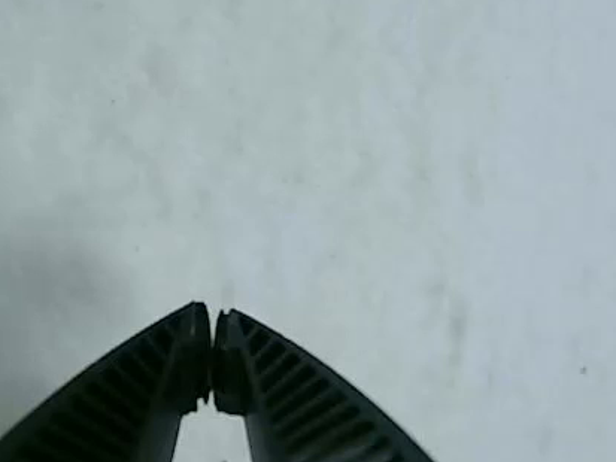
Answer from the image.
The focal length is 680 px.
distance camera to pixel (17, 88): 15.1 centimeters
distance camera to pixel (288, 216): 18.1 centimeters
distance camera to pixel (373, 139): 19.8 centimeters
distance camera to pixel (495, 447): 20.3 centimeters
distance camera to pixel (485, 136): 21.8 centimeters
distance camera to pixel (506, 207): 21.8 centimeters
